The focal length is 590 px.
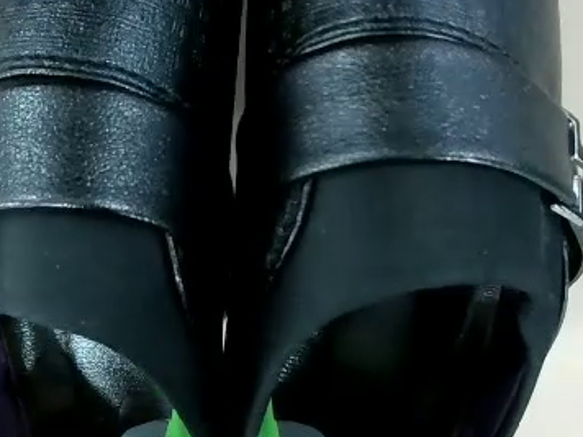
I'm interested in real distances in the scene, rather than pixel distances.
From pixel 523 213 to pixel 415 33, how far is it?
0.113 feet

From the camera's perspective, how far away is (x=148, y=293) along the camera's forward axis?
9.0cm

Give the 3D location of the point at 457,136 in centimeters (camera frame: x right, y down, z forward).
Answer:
(2.6, -1.3, 9.0)

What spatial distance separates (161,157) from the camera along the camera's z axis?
0.10 meters

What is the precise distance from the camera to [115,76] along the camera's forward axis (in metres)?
0.10

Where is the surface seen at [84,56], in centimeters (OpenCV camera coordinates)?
(-3.5, -2.8, 9.4)

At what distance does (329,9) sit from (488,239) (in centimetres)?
4.9

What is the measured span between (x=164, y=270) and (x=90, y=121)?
2.7 centimetres

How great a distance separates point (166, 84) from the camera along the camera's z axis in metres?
0.10

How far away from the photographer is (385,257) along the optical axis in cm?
8.6

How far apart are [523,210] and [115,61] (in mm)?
72

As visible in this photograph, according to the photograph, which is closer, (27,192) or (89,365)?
(27,192)

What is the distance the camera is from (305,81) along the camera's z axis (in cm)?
10.1

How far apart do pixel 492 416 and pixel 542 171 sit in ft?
0.17

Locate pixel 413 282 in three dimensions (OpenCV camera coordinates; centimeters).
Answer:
(1.8, 0.9, 8.4)

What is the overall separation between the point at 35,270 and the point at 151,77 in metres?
0.04

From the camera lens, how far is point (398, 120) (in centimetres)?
9.2

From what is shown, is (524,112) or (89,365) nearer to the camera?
(524,112)

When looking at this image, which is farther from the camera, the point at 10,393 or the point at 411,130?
the point at 10,393

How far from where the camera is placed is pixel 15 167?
86 mm

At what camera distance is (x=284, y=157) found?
101mm
